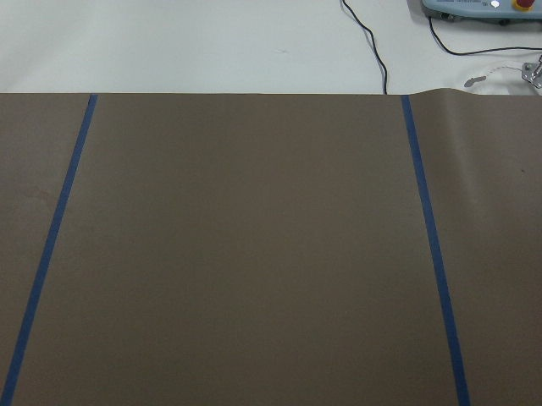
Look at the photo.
Along the camera's viewing axis, the point at 56,323 is 37 centimetres out.
Looking through the camera, the point at 529,46 is about 70 centimetres away.
Out of the point at 176,128 and the point at 316,260, the one further from the camera is the point at 176,128.
